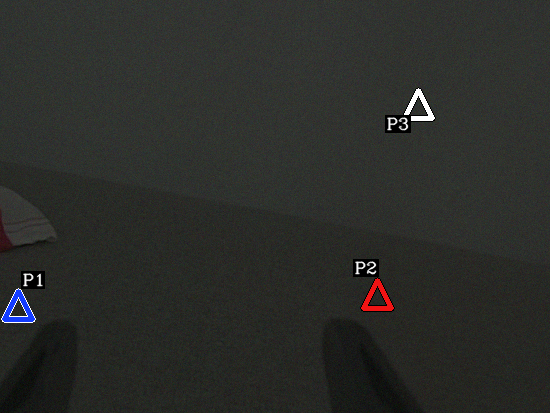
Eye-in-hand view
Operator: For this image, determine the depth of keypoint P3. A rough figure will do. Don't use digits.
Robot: sixty-seven centimetres
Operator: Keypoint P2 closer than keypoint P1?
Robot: no
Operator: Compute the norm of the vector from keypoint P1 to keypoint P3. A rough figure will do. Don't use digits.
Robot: forty-eight centimetres
